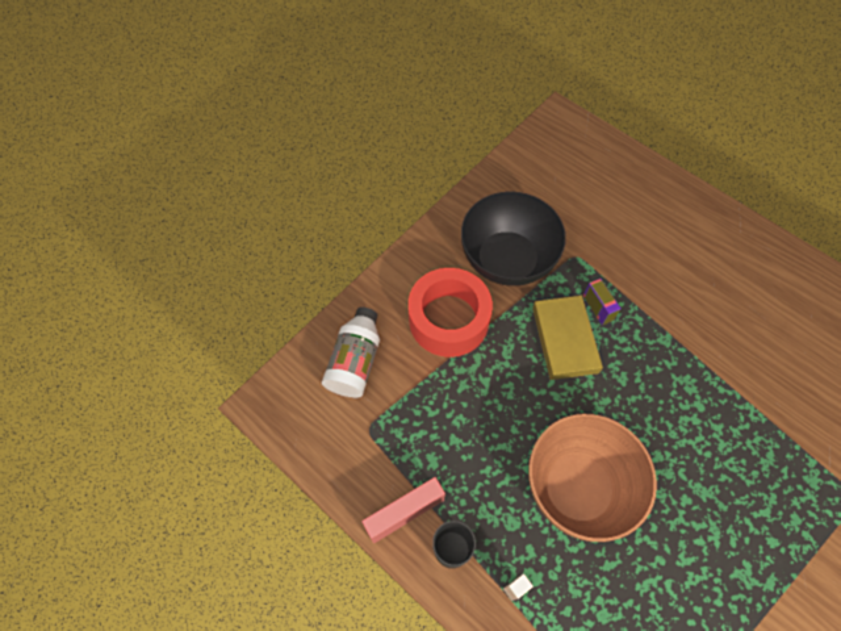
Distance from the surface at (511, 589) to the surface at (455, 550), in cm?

9 cm

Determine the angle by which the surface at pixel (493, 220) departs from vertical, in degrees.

37 deg

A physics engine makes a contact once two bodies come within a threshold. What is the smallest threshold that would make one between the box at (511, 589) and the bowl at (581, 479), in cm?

6 cm

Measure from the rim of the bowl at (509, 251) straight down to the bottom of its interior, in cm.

6 cm

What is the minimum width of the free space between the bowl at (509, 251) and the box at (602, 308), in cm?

5 cm

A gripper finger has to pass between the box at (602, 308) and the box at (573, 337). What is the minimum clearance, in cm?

1 cm

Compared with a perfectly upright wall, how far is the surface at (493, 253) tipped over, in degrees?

90 deg

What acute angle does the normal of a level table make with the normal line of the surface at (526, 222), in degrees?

52 deg

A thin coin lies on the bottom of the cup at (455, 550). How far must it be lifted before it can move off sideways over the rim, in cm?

6 cm

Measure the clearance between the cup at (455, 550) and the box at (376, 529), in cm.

3 cm

